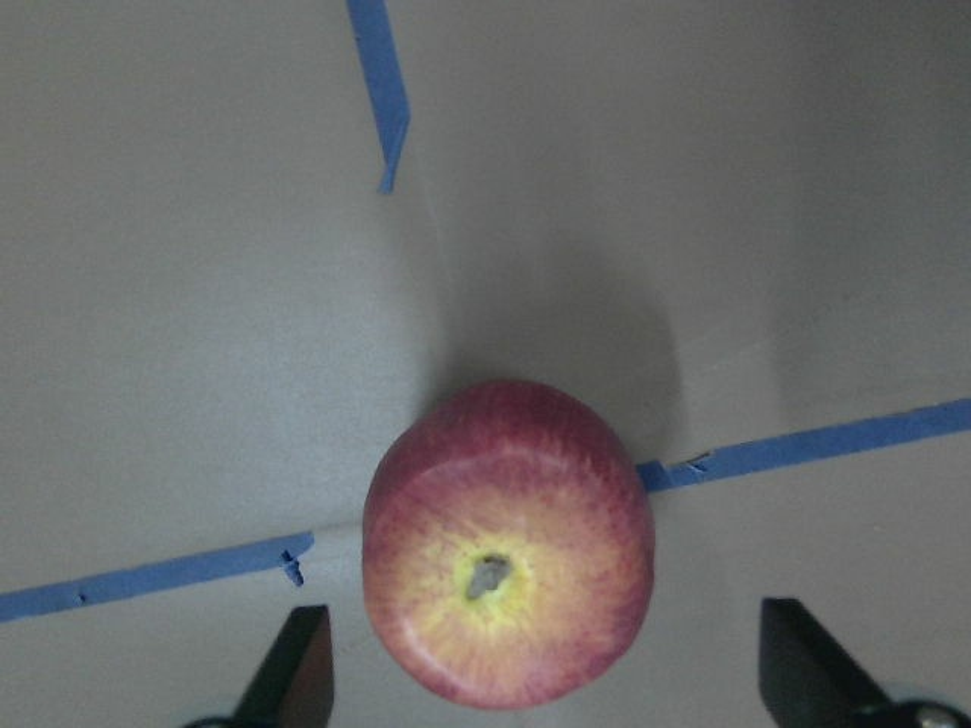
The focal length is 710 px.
The sideways correction needed to align the end effector with the red apple located at (510,546) is 0.7 cm to the left.
The depth of the red apple located at (510,546) is 15.1 cm.
